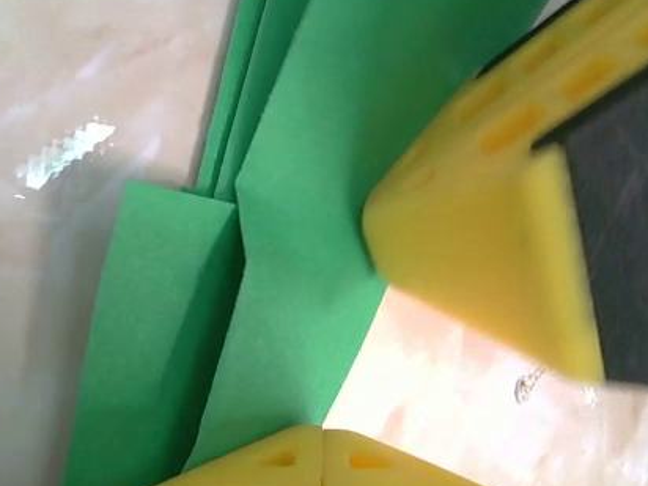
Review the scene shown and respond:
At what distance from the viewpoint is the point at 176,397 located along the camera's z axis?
83mm

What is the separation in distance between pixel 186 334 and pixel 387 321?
0.04 meters

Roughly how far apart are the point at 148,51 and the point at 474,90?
58 mm

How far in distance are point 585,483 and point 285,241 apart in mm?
120

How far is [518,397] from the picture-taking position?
0.461 feet

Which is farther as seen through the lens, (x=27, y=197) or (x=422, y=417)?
(x=422, y=417)

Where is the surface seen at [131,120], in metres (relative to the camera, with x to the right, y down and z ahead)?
(-0.025, -0.016, 0.079)

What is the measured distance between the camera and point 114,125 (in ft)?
0.26

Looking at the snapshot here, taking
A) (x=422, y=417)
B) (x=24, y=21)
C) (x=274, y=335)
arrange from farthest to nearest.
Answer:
1. (x=422, y=417)
2. (x=274, y=335)
3. (x=24, y=21)

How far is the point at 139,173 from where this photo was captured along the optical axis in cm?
8.0

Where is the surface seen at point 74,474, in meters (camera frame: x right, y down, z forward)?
(-0.030, 0.028, 0.074)

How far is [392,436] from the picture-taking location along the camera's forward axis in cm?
11.3

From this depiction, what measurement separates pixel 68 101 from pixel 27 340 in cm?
2.9

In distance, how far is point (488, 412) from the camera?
0.13 metres

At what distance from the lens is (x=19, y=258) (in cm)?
7.0

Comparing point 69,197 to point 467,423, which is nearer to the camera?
point 69,197

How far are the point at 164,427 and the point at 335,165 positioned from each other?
0.05 metres

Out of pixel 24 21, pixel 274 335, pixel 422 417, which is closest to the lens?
pixel 24 21

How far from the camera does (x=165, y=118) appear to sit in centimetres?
8.3

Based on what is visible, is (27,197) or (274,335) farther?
(274,335)

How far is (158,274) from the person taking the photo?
81mm

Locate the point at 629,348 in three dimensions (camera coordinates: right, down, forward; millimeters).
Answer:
(35, 12, 71)

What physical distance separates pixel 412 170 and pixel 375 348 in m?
0.03
